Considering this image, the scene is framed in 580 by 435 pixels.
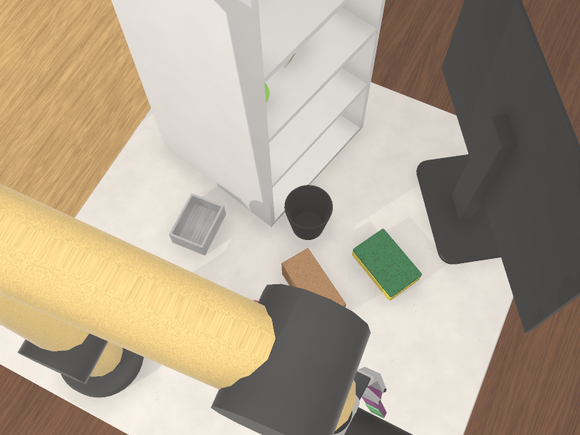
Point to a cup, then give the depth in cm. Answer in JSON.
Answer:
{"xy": [308, 211], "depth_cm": 121.0}

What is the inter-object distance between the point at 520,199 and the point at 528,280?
0.421ft

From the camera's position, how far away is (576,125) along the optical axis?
2.013 meters

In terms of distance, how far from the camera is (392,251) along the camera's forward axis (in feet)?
3.776

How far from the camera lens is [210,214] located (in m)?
1.211

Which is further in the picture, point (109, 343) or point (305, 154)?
point (305, 154)

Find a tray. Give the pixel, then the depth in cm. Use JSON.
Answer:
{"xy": [198, 224], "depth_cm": 120.3}

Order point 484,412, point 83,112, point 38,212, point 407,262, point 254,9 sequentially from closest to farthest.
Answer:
1. point 38,212
2. point 254,9
3. point 407,262
4. point 83,112
5. point 484,412

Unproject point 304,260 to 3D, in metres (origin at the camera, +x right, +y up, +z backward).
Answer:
(0.026, -0.076, -1.110)

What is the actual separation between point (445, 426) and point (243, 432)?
0.337m

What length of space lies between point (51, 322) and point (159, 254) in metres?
0.386

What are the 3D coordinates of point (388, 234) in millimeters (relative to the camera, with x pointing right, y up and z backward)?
(181, -31, -1165)

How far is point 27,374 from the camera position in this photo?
42.99 inches

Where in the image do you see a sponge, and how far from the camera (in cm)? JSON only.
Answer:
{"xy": [386, 264], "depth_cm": 114.1}

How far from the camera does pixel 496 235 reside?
1089mm

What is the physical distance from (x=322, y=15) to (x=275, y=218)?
18.01 inches

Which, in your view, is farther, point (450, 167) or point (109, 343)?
point (450, 167)

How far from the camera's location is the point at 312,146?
4.142 feet

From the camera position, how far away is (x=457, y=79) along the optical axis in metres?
1.172

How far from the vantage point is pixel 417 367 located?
1.091 meters

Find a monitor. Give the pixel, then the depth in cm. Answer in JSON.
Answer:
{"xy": [508, 162], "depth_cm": 99.6}
